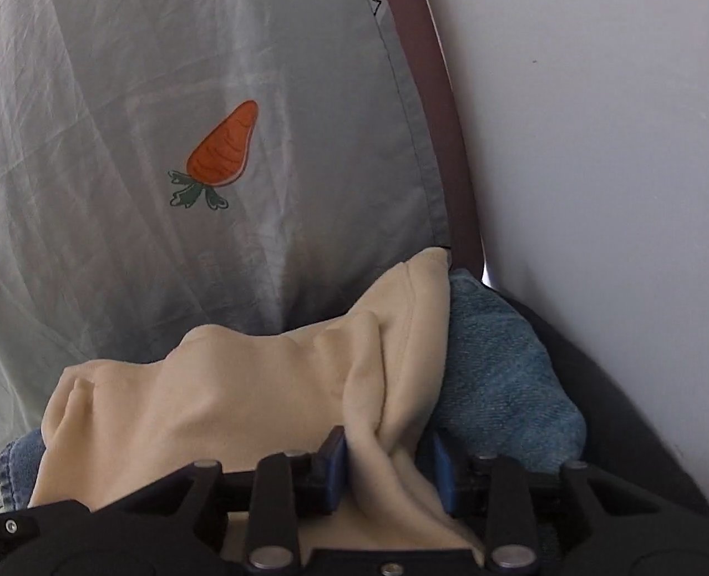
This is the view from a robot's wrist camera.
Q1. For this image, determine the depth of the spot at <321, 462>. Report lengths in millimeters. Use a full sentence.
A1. Looking through the camera, the spot at <321, 462> is about 92 millimeters away.

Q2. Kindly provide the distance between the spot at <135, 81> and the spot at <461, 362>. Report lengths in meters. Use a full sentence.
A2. The distance of the spot at <135, 81> from the spot at <461, 362> is about 0.190 meters.

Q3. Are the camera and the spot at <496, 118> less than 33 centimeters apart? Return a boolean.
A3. True

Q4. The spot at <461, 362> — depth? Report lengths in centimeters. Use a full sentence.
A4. The range from the camera to the spot at <461, 362> is 14.1 centimeters.

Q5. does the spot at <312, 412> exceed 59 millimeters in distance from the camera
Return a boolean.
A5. True

